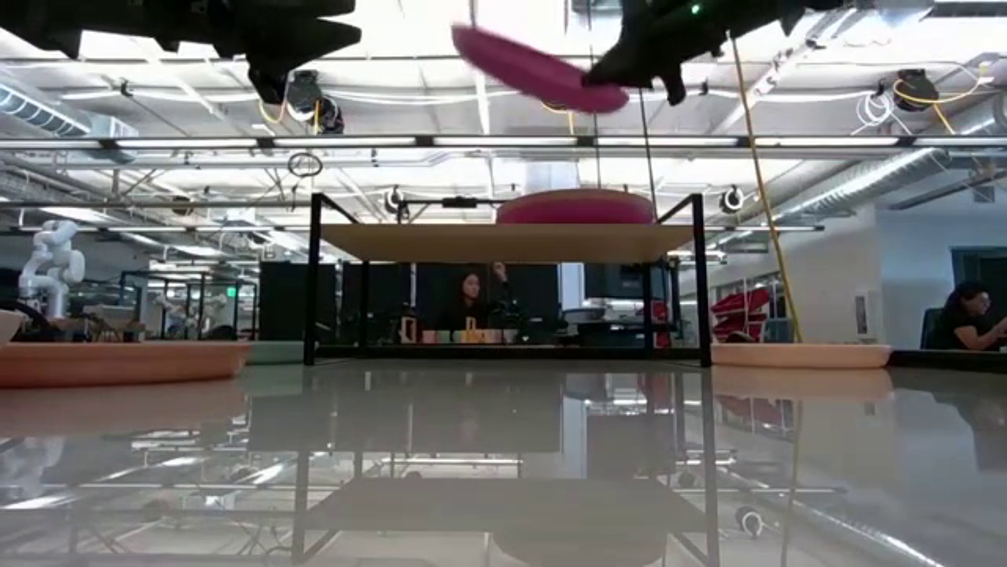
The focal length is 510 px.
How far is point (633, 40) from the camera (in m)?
0.500
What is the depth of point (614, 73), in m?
0.562
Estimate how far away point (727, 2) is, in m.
0.496
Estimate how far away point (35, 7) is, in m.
0.348
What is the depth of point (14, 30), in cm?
38.2
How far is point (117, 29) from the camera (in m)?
0.371
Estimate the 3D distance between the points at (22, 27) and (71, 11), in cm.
5.8
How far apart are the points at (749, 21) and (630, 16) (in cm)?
12.7
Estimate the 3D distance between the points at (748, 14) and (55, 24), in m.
0.571
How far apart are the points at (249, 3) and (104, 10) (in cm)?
10.9
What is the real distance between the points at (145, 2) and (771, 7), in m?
0.523
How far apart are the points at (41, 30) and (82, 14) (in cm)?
2.7
